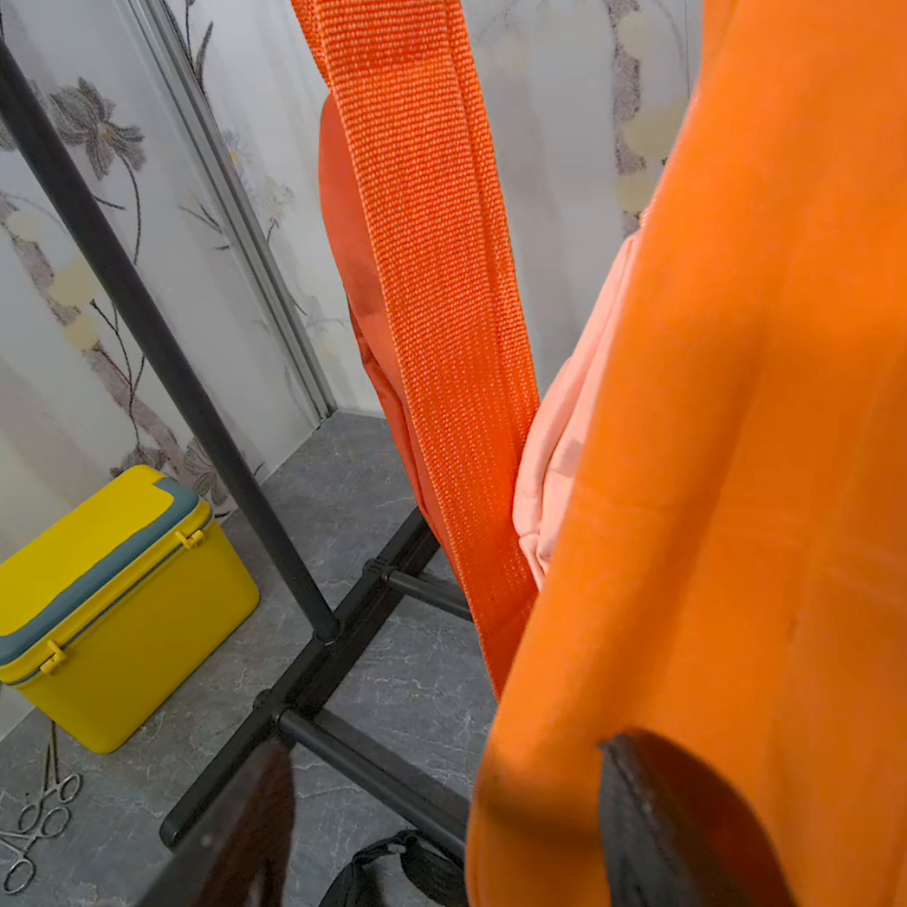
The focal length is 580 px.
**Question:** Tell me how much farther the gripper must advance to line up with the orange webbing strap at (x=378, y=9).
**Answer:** roughly 9.4 cm

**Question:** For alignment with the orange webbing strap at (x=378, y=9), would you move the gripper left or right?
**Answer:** left

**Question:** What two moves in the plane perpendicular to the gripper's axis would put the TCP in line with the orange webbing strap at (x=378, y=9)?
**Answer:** left by 1.4 cm, up by 11.1 cm

